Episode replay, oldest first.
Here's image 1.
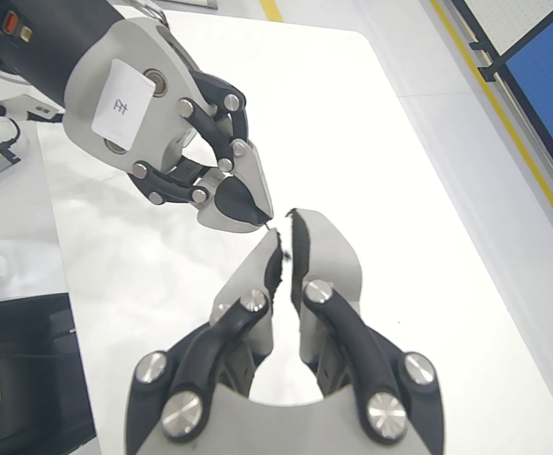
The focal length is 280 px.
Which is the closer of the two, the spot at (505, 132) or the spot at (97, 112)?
The spot at (97, 112)

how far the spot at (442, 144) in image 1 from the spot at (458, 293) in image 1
1.41 meters

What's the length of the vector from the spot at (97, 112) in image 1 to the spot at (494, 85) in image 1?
2.56 meters

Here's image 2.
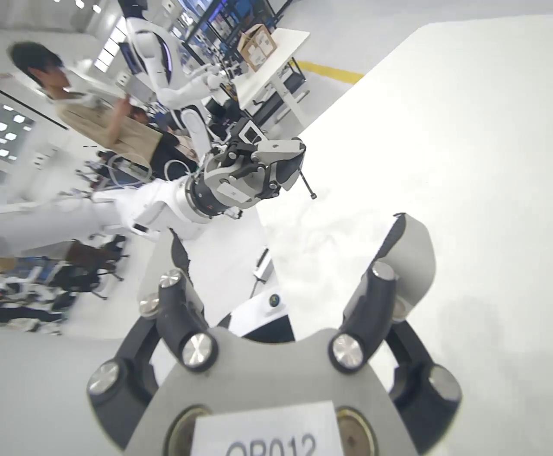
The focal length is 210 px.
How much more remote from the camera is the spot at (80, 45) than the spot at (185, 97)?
2.65 meters

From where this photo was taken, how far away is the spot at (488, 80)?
0.30 meters

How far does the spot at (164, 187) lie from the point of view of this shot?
0.29 meters

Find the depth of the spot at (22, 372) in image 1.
0.53 meters

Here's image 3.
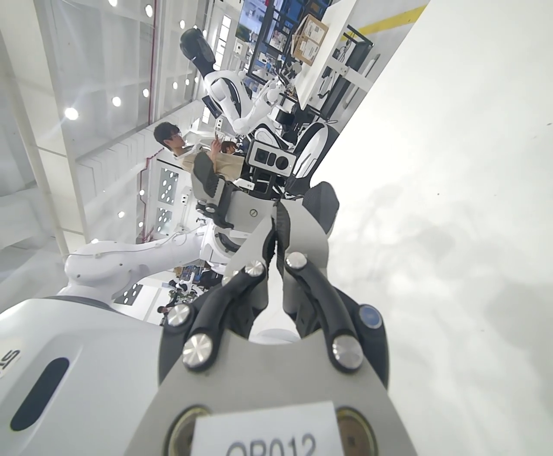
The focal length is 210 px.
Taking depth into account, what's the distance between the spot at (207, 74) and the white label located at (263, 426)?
1.85 meters

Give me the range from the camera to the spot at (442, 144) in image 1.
1.49 meters

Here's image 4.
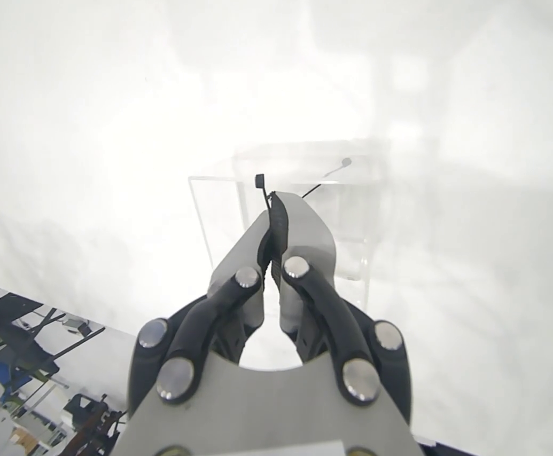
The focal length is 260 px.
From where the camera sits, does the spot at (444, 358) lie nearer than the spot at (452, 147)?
Nope

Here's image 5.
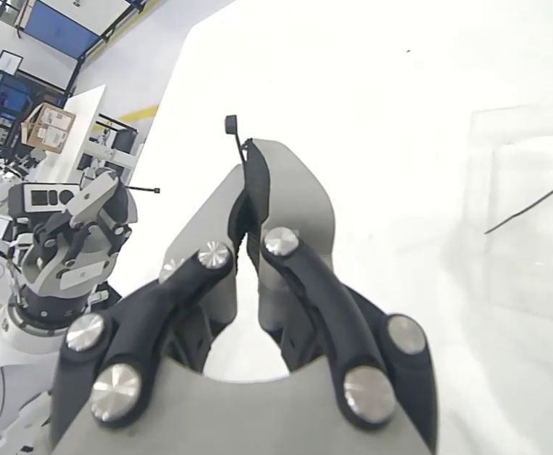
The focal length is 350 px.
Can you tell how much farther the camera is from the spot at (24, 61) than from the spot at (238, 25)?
3.35 meters

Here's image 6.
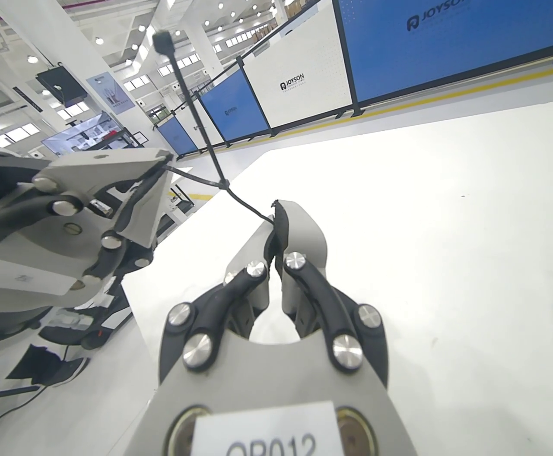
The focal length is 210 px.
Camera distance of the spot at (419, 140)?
0.36 meters

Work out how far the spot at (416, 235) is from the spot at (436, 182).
0.10 meters

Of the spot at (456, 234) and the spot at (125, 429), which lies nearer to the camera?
The spot at (456, 234)

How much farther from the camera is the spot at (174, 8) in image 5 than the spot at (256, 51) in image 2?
1.15 meters

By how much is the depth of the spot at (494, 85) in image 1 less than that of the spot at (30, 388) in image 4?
1.69 meters

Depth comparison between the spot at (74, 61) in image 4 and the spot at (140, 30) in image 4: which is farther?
The spot at (74, 61) in image 4

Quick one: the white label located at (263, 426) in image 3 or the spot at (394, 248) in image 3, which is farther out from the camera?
The spot at (394, 248) in image 3

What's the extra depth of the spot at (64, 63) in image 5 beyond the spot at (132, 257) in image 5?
3.60 meters

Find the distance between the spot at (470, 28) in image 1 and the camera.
1.92 meters

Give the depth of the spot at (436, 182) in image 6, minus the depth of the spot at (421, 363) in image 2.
0.21 meters

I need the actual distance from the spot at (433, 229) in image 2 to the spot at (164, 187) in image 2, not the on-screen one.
0.38 meters

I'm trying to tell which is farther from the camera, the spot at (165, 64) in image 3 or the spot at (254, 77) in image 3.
The spot at (165, 64) in image 3

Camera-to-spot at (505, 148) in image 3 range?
0.19 meters

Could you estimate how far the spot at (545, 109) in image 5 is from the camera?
0.22 meters

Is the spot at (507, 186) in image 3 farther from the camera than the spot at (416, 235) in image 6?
Nope

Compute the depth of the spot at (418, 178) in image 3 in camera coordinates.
0.27 meters

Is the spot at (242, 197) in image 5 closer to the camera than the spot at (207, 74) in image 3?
Yep

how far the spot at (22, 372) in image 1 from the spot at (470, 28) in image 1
3.00 meters

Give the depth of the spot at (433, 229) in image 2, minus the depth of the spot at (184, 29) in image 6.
-4.16 meters

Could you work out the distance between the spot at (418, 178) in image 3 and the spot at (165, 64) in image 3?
6.00 meters

